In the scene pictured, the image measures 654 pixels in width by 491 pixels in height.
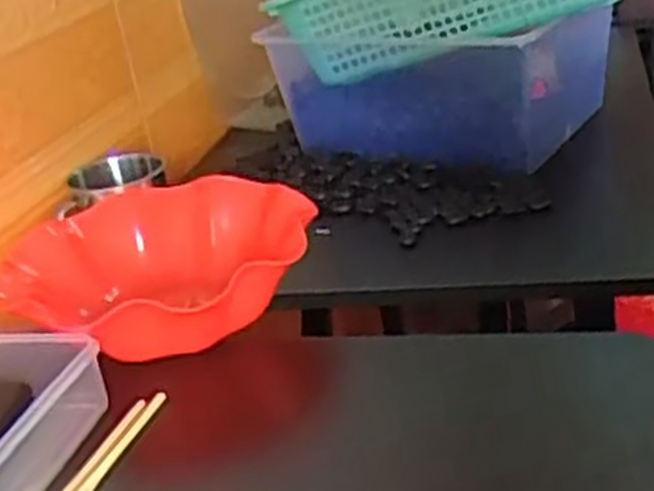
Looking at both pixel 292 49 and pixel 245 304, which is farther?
pixel 292 49

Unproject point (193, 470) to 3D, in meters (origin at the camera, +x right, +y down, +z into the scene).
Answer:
(-0.087, 0.147, 0.658)

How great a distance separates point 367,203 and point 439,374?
0.281 metres

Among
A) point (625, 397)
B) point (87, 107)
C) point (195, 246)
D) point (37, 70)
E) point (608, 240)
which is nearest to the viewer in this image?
point (625, 397)

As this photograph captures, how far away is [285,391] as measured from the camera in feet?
2.202

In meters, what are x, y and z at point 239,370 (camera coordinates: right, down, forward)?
(-0.059, 0.085, 0.684)

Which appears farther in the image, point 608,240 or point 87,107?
point 608,240

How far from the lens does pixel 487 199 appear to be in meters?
0.839

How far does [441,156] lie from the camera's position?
912 mm

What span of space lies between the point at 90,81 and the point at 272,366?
1.408 ft

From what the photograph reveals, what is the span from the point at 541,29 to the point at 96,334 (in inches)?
17.31

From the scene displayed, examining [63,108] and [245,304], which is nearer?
[245,304]

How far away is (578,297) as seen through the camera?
2.343ft

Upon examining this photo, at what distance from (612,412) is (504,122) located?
0.380 meters

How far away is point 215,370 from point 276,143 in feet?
1.389

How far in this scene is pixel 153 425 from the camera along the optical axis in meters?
0.651

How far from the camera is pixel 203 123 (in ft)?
3.781

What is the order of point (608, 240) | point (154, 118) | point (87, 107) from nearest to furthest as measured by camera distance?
point (87, 107)
point (154, 118)
point (608, 240)

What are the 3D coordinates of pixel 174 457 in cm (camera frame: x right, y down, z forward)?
(-9.9, 13.9, 65.9)

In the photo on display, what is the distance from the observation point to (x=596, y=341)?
62.9 centimetres

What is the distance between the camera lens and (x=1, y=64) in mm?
841

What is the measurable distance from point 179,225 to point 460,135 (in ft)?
0.879

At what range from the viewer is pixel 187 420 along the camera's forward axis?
65.9cm
